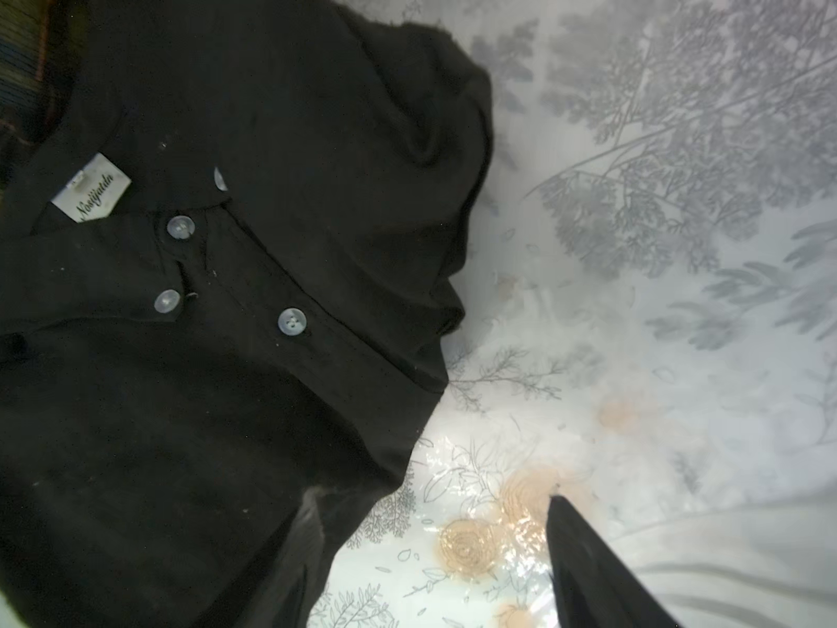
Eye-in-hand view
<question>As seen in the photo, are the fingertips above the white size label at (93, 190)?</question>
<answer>Nope.</answer>
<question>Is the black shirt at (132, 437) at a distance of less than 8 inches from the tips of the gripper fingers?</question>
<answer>Yep.</answer>
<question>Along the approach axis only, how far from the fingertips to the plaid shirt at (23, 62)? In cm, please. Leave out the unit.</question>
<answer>12.8</answer>
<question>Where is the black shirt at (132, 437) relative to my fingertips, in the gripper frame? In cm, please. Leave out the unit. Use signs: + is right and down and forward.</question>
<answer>-13.2, 2.6, 5.3</answer>
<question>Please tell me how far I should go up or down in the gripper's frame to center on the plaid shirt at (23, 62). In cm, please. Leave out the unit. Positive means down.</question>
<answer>-11.3</answer>
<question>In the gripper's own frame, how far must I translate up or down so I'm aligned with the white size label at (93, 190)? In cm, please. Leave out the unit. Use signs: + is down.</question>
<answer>-6.4</answer>
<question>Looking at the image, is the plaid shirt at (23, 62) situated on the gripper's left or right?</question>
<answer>left</answer>
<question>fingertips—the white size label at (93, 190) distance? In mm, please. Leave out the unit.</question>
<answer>200</answer>
